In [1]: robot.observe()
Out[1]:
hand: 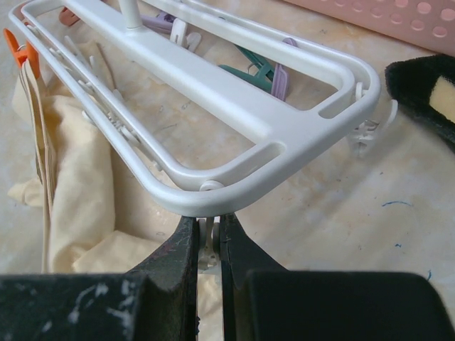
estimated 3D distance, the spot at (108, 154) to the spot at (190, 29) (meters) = 0.145
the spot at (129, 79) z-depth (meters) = 0.310
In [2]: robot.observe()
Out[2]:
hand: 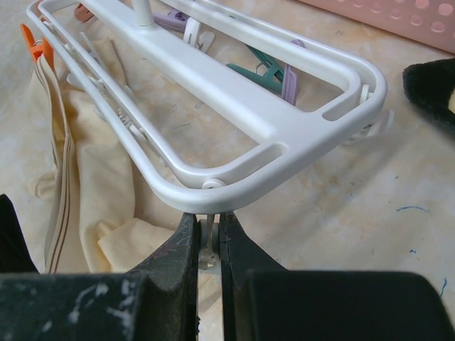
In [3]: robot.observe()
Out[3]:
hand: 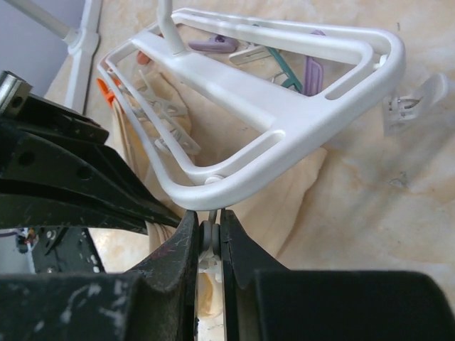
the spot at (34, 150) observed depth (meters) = 0.136
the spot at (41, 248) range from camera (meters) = 0.451
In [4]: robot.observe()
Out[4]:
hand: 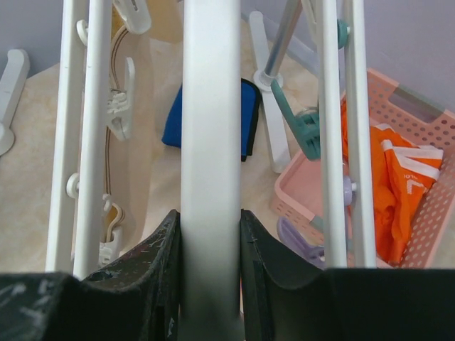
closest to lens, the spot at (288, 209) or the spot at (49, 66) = spot at (288, 209)
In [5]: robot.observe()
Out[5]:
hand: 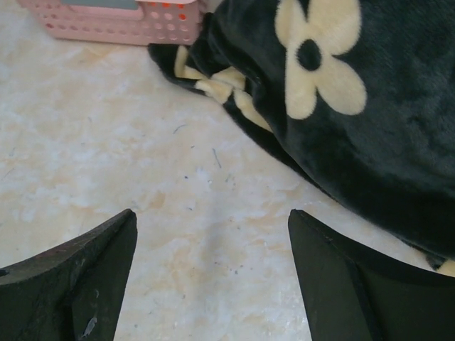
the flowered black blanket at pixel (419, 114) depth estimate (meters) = 0.220
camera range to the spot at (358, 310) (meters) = 0.076
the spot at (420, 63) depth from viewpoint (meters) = 0.200
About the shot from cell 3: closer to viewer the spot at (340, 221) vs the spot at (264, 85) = spot at (264, 85)
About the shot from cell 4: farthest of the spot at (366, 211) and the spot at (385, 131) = spot at (385, 131)
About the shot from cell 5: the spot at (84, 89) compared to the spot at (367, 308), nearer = spot at (367, 308)
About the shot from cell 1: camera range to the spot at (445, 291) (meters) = 0.185
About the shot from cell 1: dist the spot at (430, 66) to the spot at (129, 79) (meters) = 0.260
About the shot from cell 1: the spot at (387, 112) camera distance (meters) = 0.225
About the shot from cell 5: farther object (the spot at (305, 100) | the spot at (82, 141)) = spot at (82, 141)
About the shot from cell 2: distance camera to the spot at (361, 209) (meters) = 0.212
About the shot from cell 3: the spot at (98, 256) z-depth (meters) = 0.374
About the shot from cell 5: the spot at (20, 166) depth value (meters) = 0.329
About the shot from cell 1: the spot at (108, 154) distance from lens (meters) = 0.268
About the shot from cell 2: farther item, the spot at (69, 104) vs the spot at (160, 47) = spot at (69, 104)
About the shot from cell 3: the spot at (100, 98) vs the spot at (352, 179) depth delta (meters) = 0.267
